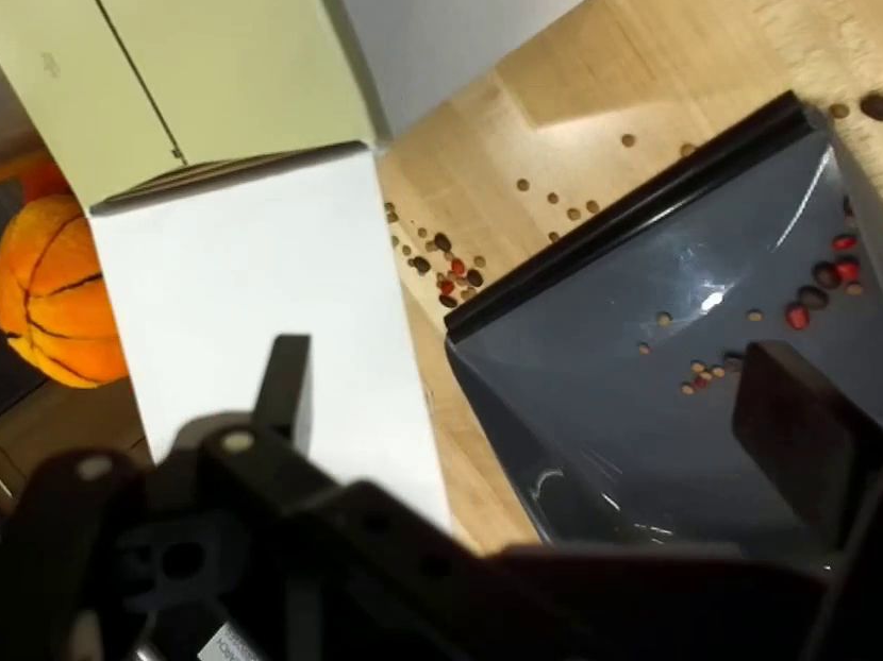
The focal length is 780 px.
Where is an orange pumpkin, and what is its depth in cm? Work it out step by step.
Location: (60, 294)
Endpoints: (24, 204), (73, 387)
Span in the image = √((73 - 24)² + (387 - 204)²) = 189 px
Actual span ≈ 13.6 cm
Depth = focal length × actual span / span in the image = 780 × 13.6 / 189 = 56.1 cm
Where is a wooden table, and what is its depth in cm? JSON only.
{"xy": [726, 14], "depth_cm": 28.6}
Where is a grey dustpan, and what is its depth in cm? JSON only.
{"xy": [609, 406], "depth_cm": 41.6}
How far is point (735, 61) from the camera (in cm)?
29.3
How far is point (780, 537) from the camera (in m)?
0.402
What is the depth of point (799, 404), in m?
0.138
